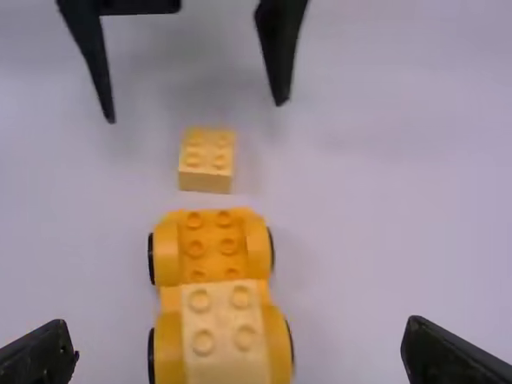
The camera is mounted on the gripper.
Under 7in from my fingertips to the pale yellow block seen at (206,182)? yes
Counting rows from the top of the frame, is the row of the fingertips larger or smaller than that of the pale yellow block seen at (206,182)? larger
